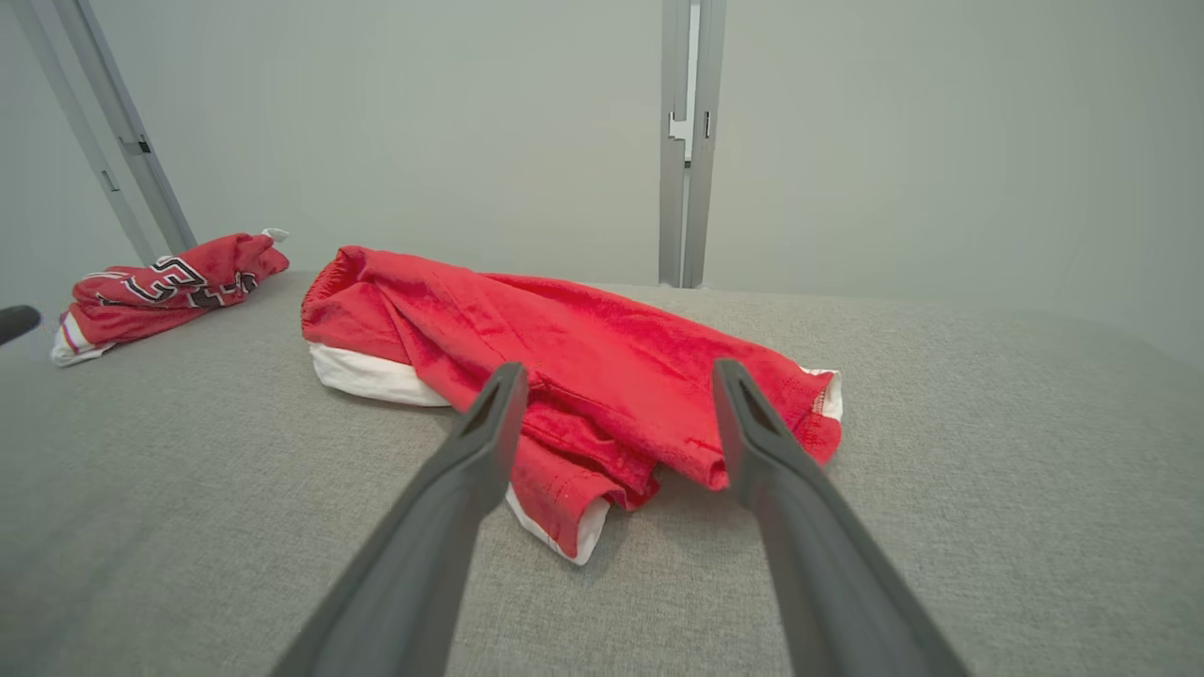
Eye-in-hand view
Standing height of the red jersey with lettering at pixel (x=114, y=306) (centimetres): 5.6
